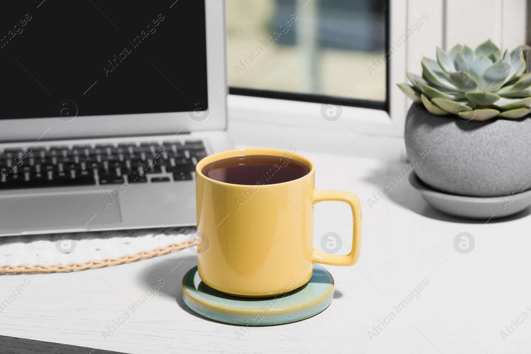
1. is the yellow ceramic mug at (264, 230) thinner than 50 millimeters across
no
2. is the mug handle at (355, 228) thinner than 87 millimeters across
yes
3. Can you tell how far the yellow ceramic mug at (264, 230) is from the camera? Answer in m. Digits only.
0.596
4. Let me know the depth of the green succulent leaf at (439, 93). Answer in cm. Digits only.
75.8
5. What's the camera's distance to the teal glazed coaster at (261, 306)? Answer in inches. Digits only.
23.8
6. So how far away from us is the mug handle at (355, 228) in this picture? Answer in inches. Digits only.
24.6
